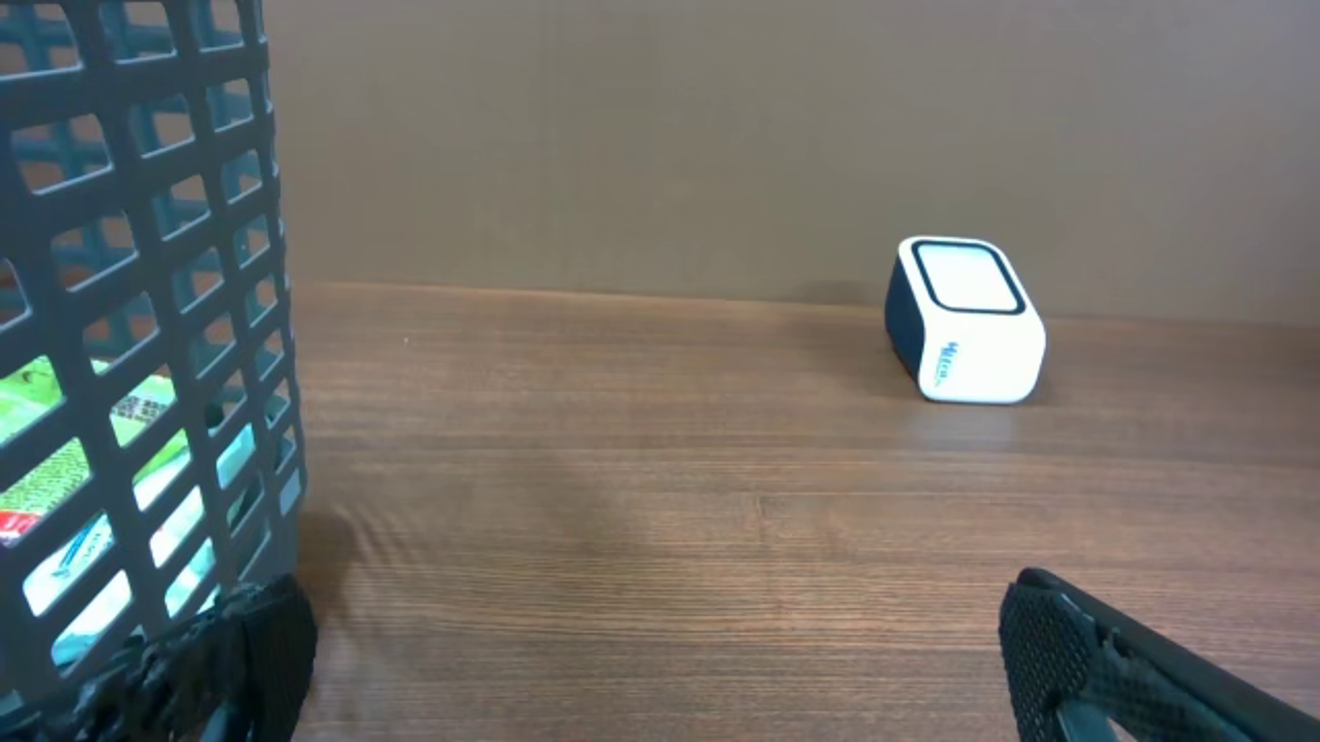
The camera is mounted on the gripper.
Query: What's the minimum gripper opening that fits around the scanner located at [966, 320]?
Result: 4.4 inches
